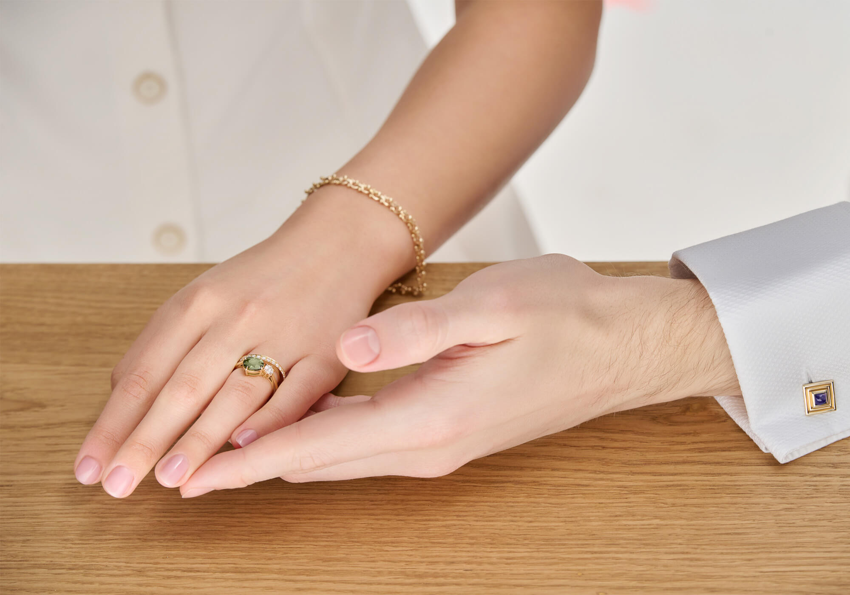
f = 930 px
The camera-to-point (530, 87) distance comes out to 18.0 inches.
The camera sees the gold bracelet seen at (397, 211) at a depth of 16.4 inches.
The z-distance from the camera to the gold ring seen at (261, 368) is 13.9 inches.
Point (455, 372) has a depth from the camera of 11.8 inches.
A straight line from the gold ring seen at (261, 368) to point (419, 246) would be 4.0 inches long.
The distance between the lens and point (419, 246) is 16.5 inches.
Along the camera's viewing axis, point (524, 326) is 11.9 inches out.
